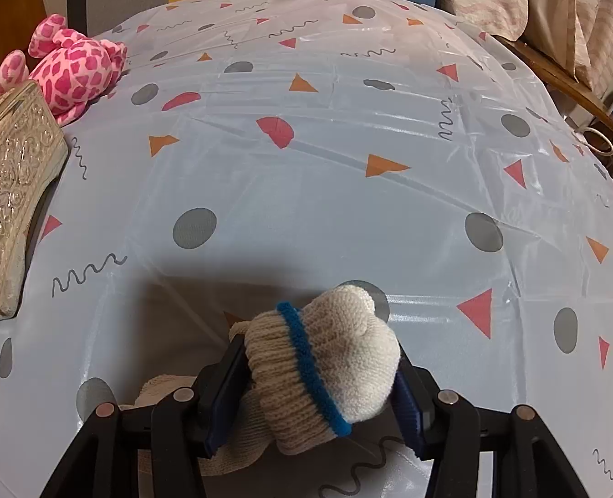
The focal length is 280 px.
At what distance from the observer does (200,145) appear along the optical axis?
0.600 feet

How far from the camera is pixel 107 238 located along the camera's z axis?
14.6 cm

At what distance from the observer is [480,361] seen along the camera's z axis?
115 mm

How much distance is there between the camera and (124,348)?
0.378 ft

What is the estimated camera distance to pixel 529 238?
154 millimetres

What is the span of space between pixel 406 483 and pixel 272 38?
1.402 feet

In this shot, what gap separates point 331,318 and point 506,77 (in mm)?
480

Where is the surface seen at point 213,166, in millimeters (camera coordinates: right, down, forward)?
(-62, -55, 173)

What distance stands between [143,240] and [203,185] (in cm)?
5.1

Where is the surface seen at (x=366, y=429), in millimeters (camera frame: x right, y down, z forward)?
(26, 78, 101)

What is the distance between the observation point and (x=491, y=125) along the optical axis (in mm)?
200

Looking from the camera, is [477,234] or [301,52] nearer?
[477,234]

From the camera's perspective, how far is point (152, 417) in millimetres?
60

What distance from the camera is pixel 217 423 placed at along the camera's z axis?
66mm

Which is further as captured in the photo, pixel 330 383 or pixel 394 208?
pixel 394 208

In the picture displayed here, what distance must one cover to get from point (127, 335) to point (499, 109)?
1.138 ft

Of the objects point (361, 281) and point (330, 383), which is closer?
point (330, 383)
